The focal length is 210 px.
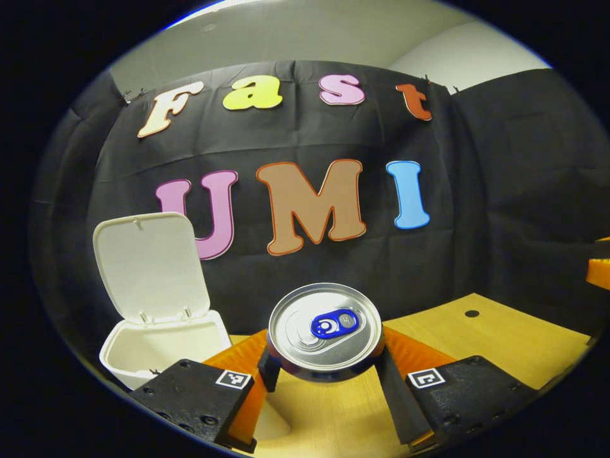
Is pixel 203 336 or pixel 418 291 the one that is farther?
pixel 418 291

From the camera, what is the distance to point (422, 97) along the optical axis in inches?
24.14

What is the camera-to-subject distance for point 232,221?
57.4 cm

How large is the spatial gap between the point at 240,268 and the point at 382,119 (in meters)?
0.77

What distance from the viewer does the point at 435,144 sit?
59.1cm

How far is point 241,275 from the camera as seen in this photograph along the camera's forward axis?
587mm

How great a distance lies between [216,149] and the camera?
22.33 inches

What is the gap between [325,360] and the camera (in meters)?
0.08

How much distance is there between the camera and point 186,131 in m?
0.56

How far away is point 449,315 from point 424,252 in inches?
10.67

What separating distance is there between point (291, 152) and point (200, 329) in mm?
579

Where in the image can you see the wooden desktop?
[494, 337]

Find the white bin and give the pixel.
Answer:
(161, 346)

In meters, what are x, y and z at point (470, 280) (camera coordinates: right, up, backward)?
(0.648, -0.234, -0.573)

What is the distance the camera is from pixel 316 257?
61.1 centimetres

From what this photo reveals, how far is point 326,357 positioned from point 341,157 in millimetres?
626

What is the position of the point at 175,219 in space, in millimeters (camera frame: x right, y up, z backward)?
(-195, 17, -254)

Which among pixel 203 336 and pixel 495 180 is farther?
pixel 495 180

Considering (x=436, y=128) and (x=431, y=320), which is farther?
(x=436, y=128)

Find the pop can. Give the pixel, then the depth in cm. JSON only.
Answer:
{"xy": [325, 330], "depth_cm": 9.4}
